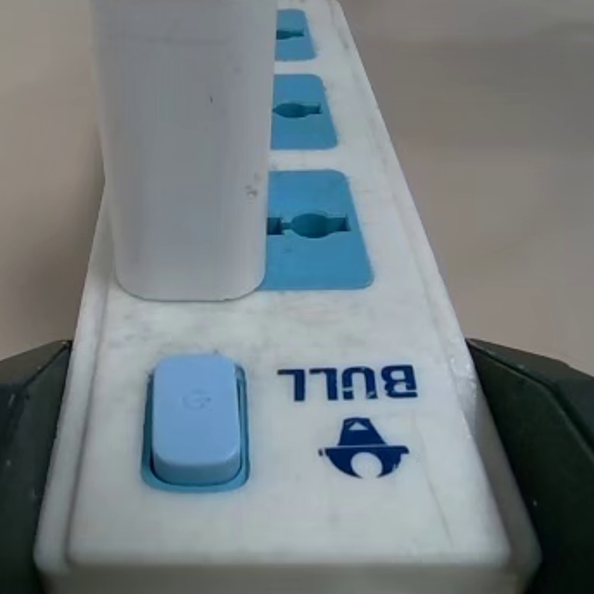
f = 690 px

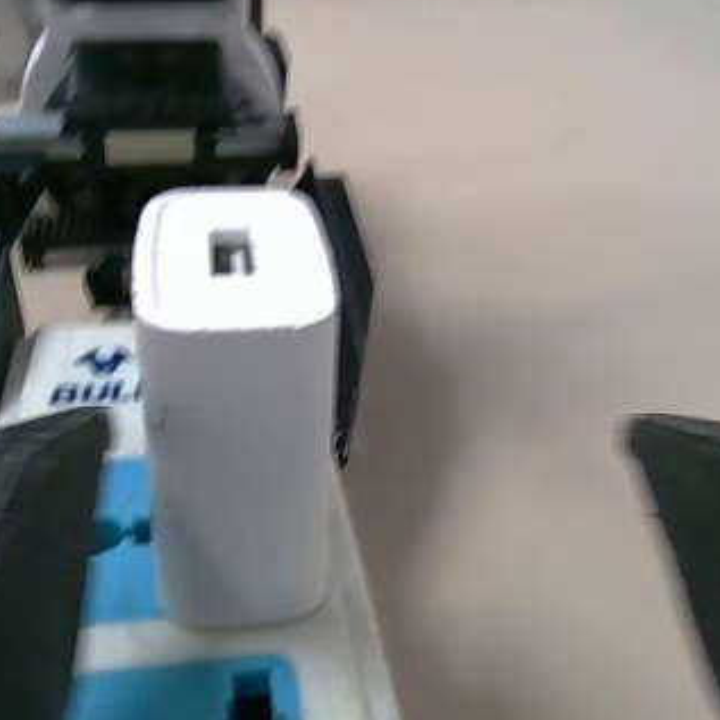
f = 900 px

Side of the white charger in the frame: left.
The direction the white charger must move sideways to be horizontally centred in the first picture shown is right.
